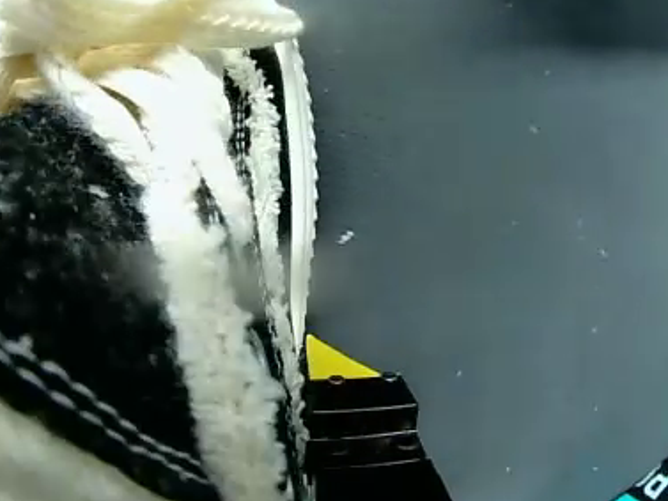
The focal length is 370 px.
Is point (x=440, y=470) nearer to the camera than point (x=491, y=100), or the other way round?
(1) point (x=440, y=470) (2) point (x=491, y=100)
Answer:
(2)
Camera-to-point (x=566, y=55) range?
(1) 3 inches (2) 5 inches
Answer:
(2)
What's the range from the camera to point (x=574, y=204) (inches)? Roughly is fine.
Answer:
5 inches
